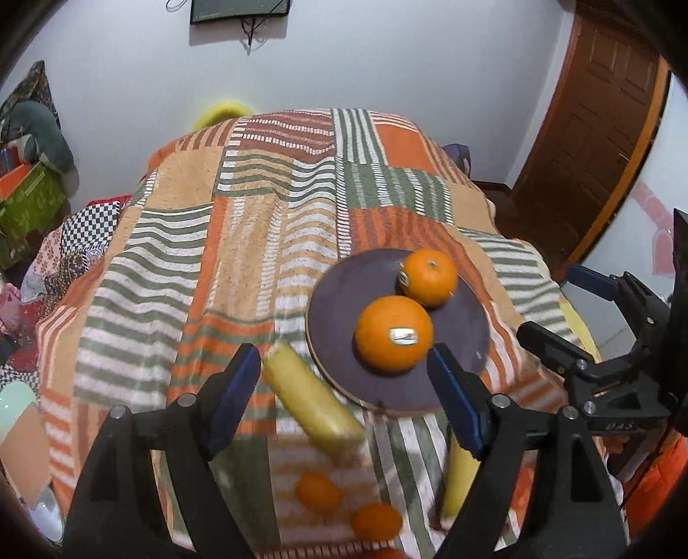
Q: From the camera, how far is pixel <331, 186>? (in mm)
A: Its depth is about 380mm.
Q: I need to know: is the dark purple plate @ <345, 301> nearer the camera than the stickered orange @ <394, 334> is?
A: Nope
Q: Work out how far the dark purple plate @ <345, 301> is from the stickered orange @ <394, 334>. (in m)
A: approx 0.077m
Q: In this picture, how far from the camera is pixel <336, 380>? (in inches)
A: Pixel <336, 380> sits about 8.3in away.
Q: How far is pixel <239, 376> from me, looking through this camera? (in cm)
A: I'd say 8.5cm.
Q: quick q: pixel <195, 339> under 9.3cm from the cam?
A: Nope
